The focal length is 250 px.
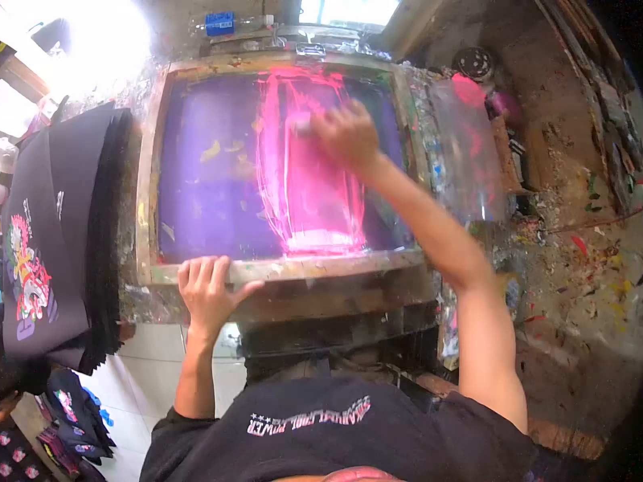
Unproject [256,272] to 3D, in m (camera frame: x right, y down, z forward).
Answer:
(-0.102, 0.050, 0.381)

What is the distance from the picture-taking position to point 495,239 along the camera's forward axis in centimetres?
55.0

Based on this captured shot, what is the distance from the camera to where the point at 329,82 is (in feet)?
1.506

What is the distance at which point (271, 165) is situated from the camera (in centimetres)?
43.2

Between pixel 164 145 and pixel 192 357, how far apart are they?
0.400 metres

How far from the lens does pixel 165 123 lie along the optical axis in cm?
37.9

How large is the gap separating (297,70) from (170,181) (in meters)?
0.351

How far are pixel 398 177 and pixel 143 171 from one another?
1.426 ft

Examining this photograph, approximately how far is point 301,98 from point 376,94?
17.2 centimetres

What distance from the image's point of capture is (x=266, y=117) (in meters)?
0.430

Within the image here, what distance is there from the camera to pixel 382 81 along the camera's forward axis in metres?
0.473

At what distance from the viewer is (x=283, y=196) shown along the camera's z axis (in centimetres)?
43.6

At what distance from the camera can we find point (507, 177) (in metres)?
0.532

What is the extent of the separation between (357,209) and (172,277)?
0.352 m

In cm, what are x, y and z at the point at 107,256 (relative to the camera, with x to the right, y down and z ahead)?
(-39.7, 3.2, 33.3)

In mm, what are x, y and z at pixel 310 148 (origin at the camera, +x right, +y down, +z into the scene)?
(-17, -175, 444)

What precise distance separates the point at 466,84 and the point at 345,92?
40.5 centimetres

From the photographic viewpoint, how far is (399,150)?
0.498 metres
